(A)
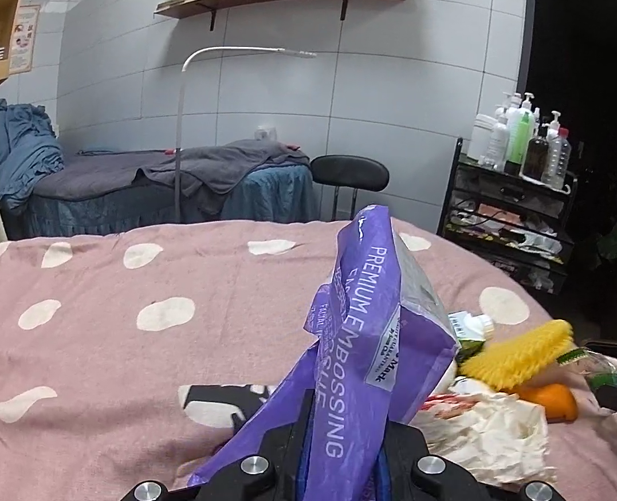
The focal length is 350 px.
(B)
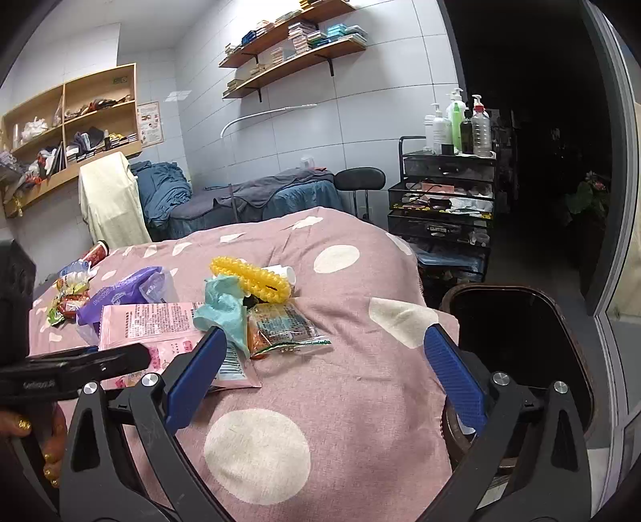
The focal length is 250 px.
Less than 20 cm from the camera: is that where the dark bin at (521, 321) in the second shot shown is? No.
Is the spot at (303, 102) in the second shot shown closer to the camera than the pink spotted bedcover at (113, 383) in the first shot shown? No.
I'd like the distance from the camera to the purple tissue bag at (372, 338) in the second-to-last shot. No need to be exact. About 9 cm.
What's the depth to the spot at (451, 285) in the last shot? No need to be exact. About 70 cm.
